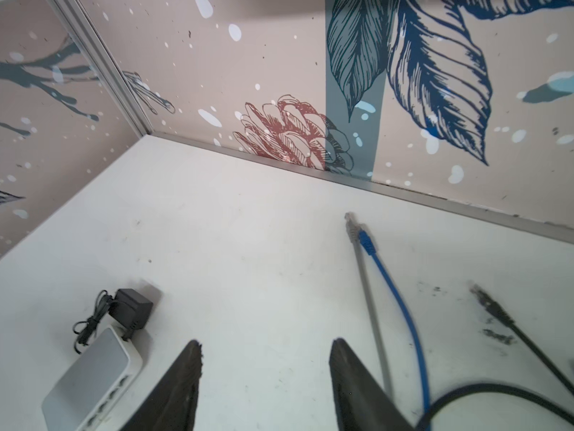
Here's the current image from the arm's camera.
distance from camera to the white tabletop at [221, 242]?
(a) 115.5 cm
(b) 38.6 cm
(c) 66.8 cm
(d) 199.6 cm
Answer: b
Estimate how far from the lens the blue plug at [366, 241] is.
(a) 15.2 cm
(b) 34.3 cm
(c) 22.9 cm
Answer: b
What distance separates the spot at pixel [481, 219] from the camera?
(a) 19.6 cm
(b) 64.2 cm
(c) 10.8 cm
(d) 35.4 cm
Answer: d
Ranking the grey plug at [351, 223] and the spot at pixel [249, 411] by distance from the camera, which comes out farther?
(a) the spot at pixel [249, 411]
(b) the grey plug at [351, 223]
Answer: b
